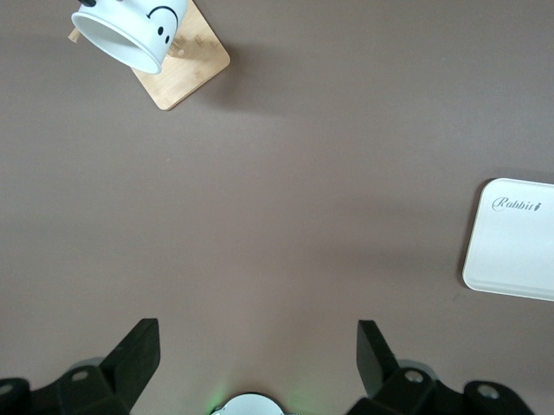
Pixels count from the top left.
How far from the tips of my gripper is the cup at pixel x=135, y=30?
[A] 32.7 cm [B] 19.2 cm [C] 55.9 cm [D] 95.4 cm
Answer:
[A]
